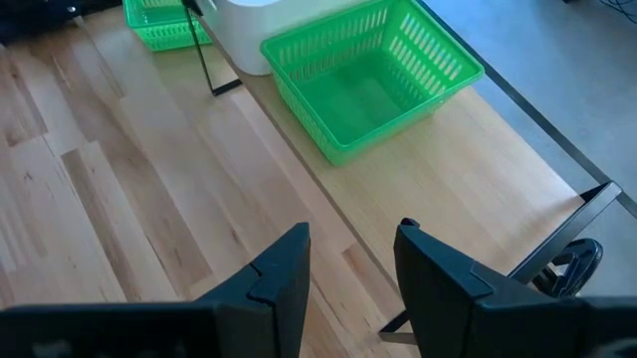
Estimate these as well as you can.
Compute the x-y correction (gripper frame, no approach) needed to point the gripper at the green basket at pixel (368, 74). -> 3.4 centimetres right, 4.1 centimetres up
Estimate depth: the green basket at pixel (368, 74). -> 33.1 centimetres
